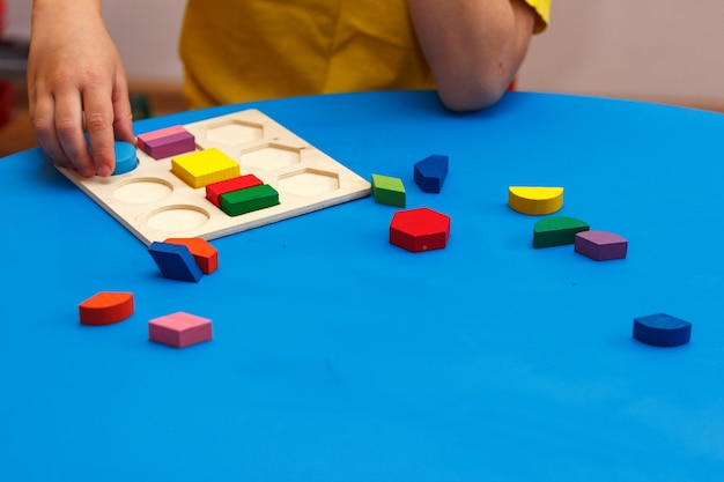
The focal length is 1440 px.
sensor-to-green rectangle block seen at (249,200) distance (m): 0.894
Distance (the yellow rectangle block seen at (205,168), the pink square block seen at (179,330)) (m): 0.196
the green rectangle block seen at (249,200) span (m): 0.036
camera-to-pink square block seen at (179,330) distance (m): 0.760
the pink square block seen at (179,330) estimated length (m): 0.033
max dimension of the yellow rectangle block seen at (205,168) (m): 0.044
depth of the yellow rectangle block seen at (205,168) (m): 0.932
